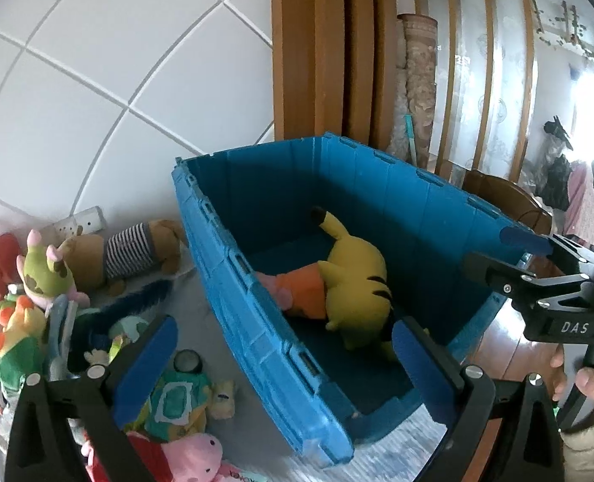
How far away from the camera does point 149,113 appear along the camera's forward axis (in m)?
0.574

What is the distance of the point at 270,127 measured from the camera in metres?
0.812

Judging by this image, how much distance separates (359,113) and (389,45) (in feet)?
1.023

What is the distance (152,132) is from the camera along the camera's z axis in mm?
607

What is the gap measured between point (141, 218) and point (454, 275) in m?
0.842

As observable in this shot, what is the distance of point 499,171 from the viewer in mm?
971

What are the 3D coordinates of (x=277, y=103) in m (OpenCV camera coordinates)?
(-0.055, -0.412, 0.705)

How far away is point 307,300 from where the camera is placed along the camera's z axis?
497 millimetres

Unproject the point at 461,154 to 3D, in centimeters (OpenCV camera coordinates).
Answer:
(88.4, -45.6, 113.9)

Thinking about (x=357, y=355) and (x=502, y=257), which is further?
(x=357, y=355)

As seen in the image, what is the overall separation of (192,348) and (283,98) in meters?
0.688

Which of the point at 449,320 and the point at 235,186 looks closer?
the point at 449,320

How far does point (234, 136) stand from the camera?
76.1 cm

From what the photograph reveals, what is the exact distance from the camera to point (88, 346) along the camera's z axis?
1.048ft

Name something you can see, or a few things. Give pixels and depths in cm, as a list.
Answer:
- bin [267,336]: 17.5 cm

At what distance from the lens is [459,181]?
121.6 cm

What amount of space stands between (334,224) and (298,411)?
0.420 metres

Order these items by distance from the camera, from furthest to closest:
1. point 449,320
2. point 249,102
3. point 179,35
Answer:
1. point 249,102
2. point 179,35
3. point 449,320
